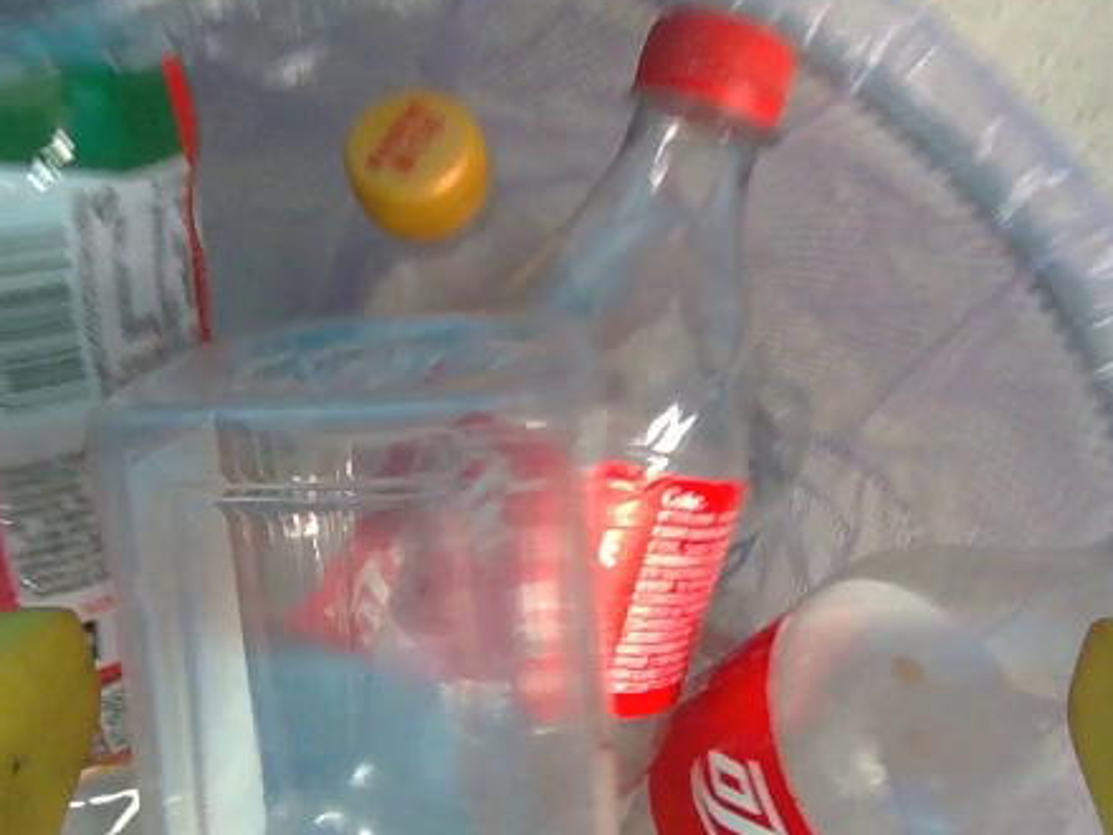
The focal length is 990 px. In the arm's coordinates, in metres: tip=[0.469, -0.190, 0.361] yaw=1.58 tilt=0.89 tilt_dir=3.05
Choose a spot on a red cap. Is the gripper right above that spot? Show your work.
Red cap: at (727, 61)
Where the gripper would land: (529, 693)
Gap right in the image ≈ 0.034 m
Gap up in the image ≈ 0.111 m
Image right, in the arm's axes = (cos(yaw), sin(yaw)) = (cos(1.58), sin(1.58)) = (-0.009, 1.000)
Image up, in the arm's axes = (-sin(yaw), cos(yaw)) = (-1.000, -0.009)
Move = gap right * image right + gap up * image up = 0.034 * (-0.009, 1.000) + 0.111 * (-1.000, -0.009) = (-0.111, 0.033) m
Target = tip + move = (0.469, -0.190) + (-0.111, 0.033) = (0.358, -0.157) m
Distance to move = sqrt((-0.111)^2 + 0.033^2) = 0.116 m
Lined up (within 0.02 m)? 0.116 >= 0.02, so no
